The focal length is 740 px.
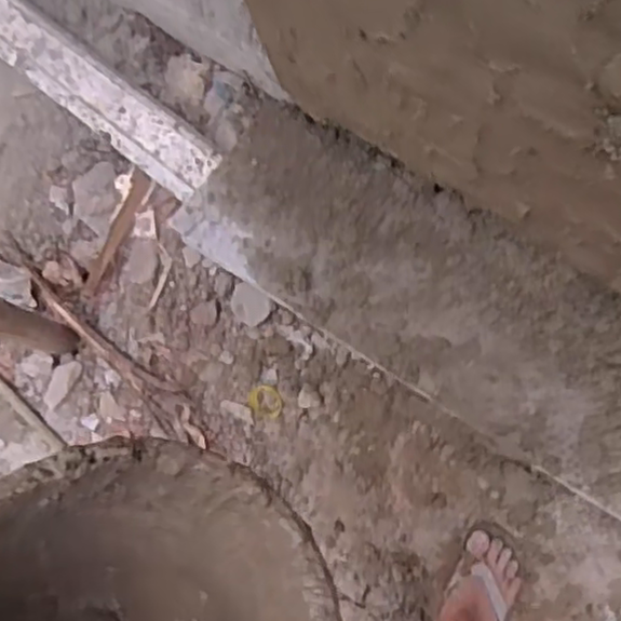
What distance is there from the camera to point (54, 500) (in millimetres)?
522

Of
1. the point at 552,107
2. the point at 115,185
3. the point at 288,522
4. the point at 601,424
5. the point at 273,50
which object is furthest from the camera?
the point at 115,185

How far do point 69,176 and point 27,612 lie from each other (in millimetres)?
945

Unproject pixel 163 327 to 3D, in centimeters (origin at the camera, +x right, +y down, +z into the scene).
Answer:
(-26.5, 3.1, 134.4)

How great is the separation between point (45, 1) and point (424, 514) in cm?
116.4

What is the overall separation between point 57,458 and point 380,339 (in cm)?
71.1

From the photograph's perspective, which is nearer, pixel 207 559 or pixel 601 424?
pixel 207 559

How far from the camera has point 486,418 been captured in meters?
1.135

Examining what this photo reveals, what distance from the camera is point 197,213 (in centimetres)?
123.5

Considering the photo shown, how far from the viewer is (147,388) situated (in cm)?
134.8

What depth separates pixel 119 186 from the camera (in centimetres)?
138.6

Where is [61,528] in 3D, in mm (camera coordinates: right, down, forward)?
(-194, 170, 582)

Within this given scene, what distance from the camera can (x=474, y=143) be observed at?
879 mm

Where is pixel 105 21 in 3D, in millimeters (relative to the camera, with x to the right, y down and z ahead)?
(-388, -547, 1418)

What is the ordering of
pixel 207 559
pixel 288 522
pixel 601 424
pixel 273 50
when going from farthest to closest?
pixel 601 424 > pixel 273 50 > pixel 207 559 > pixel 288 522

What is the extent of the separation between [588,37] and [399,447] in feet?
2.721

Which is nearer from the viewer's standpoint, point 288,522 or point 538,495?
point 288,522

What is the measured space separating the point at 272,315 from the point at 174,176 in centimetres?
29.8

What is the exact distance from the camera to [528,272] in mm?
1154

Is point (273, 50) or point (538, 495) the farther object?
point (538, 495)

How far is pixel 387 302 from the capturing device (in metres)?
1.175

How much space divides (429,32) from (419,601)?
3.085 feet

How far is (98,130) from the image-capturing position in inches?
52.79
